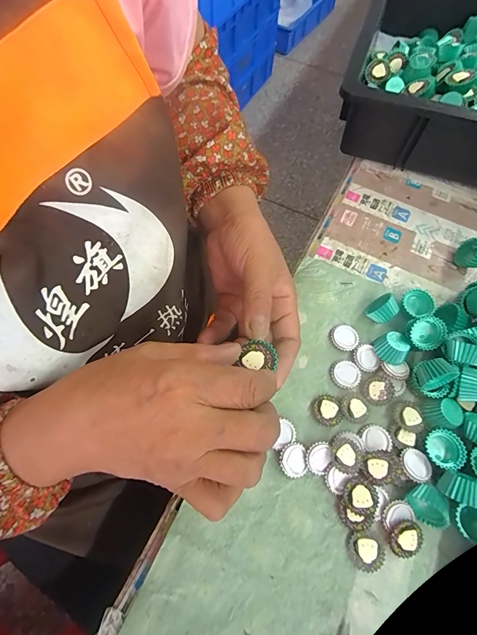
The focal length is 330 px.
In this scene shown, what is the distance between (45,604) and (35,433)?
100.2 centimetres

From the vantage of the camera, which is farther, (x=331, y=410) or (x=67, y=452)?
(x=331, y=410)

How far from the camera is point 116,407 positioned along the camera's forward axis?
178mm

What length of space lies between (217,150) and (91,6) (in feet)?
0.424

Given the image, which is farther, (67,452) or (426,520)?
(426,520)

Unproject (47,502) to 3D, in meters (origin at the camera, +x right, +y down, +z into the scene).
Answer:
(-0.135, 0.131, 0.231)

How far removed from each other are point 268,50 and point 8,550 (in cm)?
202.7

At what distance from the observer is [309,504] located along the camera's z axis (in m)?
0.276

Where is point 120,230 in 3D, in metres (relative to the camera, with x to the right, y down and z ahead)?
(-0.085, -0.062, 0.234)

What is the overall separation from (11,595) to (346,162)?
191.8cm

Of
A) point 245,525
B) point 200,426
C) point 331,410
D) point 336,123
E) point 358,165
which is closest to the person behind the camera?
point 200,426

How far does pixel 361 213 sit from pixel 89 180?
1.039 feet

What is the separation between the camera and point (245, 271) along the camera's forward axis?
26.6cm

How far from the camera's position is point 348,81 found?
353mm

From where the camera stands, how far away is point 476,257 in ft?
1.184

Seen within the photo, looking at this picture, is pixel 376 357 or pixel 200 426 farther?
pixel 376 357

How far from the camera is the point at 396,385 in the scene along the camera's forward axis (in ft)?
0.999

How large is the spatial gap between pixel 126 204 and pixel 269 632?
12.82 inches

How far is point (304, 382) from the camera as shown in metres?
0.318

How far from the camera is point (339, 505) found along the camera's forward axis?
0.274 m

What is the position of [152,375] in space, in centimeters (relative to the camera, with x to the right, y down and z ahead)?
(-4.7, 3.2, 17.9)

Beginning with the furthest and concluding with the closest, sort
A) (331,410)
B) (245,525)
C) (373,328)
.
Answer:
(373,328), (331,410), (245,525)

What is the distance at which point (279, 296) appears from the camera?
0.924ft
